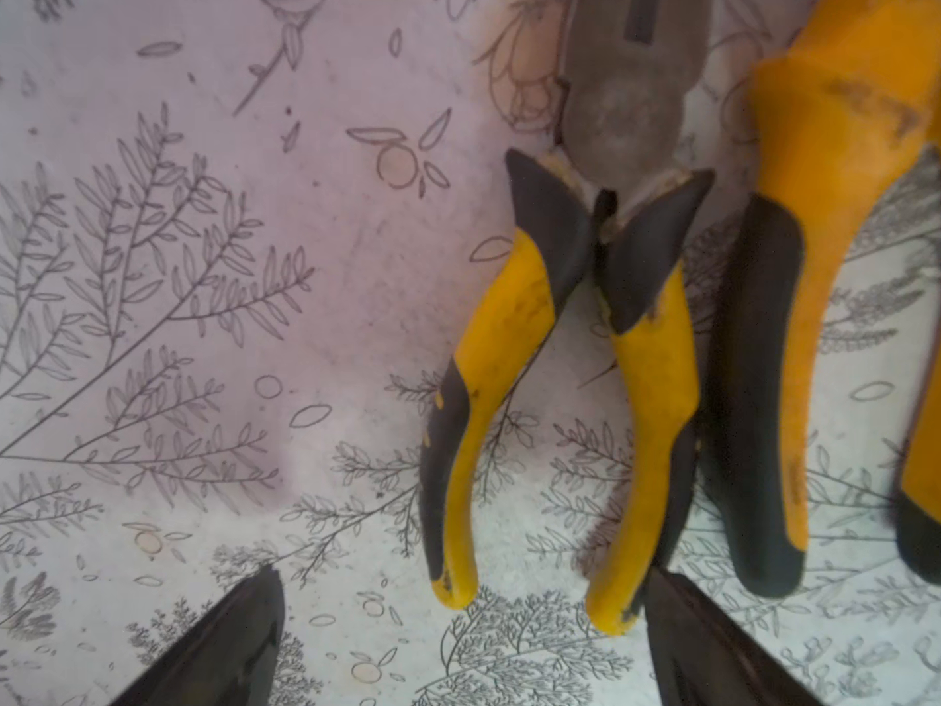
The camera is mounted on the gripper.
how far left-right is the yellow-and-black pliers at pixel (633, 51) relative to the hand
25mm right
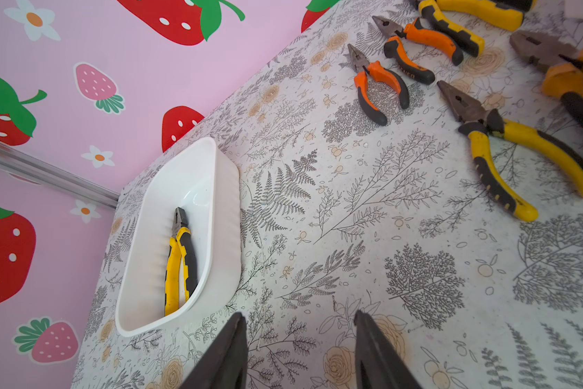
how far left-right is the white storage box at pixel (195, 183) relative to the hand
196mm left
